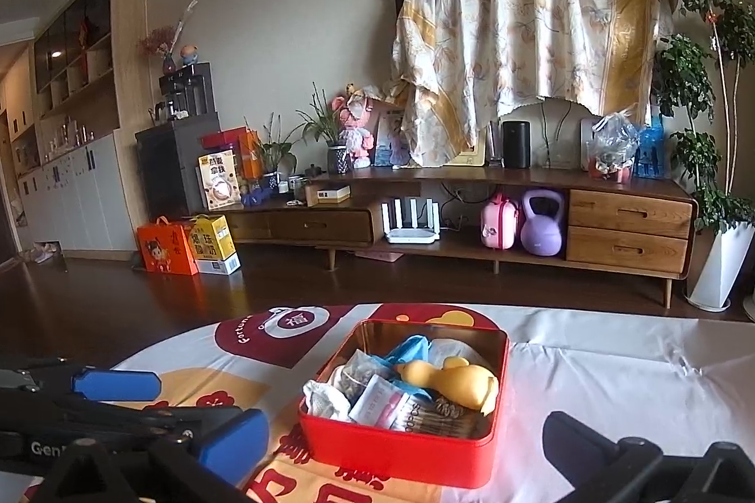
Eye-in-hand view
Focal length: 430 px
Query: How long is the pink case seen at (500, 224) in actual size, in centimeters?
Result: 23.6 cm
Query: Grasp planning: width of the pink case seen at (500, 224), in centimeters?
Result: 15.3 cm
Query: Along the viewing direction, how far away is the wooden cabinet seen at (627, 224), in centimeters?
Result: 144.1 cm
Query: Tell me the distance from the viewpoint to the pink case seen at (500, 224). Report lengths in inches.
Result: 66.1 in
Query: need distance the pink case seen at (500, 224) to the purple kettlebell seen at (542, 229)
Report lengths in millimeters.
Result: 178 mm
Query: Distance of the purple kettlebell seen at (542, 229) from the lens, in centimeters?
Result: 160.6 cm
